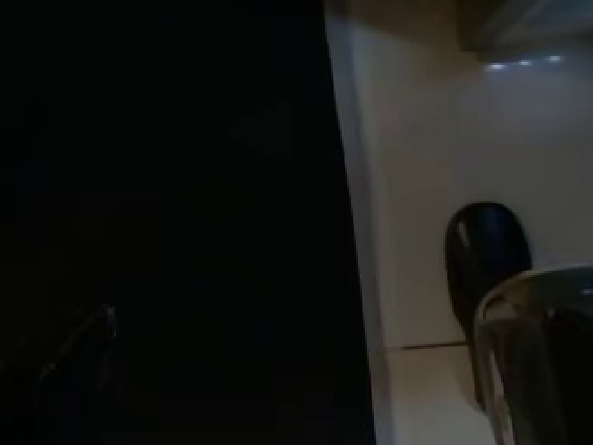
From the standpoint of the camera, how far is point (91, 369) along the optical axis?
0.097 metres

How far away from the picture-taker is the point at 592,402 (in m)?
0.092

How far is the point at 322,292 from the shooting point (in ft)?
1.960

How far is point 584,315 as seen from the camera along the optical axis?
10.3 centimetres

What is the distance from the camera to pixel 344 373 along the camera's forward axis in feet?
1.973

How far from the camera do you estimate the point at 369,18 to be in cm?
58.9

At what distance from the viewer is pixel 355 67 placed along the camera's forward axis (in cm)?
58.8

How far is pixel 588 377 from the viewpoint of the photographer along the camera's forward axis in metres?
0.094
